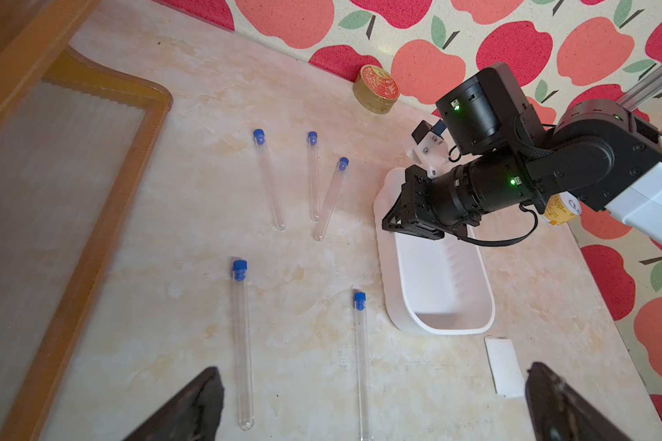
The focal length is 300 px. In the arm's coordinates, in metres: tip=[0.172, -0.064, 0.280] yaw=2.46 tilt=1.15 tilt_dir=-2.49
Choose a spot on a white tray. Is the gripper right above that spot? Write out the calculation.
White tray: pixel (439, 299)
Going straight down, the gripper lands at: (241, 418)
Offset right in the image ≈ 0.260 m
Offset up in the image ≈ 0.151 m
Image right, in the arm's axes = (cos(yaw), sin(yaw)) = (cos(2.46), sin(2.46)) = (-0.777, 0.630)
Image up, in the arm's axes = (-sin(yaw), cos(yaw)) = (-0.630, -0.777)
Move = offset right · image right + offset up · image up = 0.260 · (-0.777, 0.630) + 0.151 · (-0.630, -0.777) = (-0.297, 0.046) m
New position = tip + move = (0.172, -0.064) + (-0.297, 0.046) = (-0.125, -0.018) m
Distance to move = √((-0.297)² + 0.046²) = 0.301 m
Lined up (within 0.02 m)? 0.301 ≥ 0.02, so no
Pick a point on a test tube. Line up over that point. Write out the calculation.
Test tube: pixel (264, 160)
Going straight down, the gripper lands at: (241, 418)
Offset right in the image ≈ -0.038 m (measured in the arm's xy plane; from this camera angle, the point appears right of the landing spot)
Offset up in the image ≈ 0.306 m
Image right, in the arm's axes = (cos(yaw), sin(yaw)) = (cos(2.46), sin(2.46)) = (-0.777, 0.630)
Image up, in the arm's axes = (-sin(yaw), cos(yaw)) = (-0.630, -0.777)
Move = offset right · image right + offset up · image up = -0.038 · (-0.777, 0.630) + 0.306 · (-0.630, -0.777) = (-0.163, -0.262) m
New position = tip + move = (0.172, -0.064) + (-0.163, -0.262) = (0.009, -0.326) m
Distance to move = √((-0.163)² + (-0.262)²) = 0.309 m
Lined up before moving (within 0.02 m)? 0.309 ≥ 0.02, so no
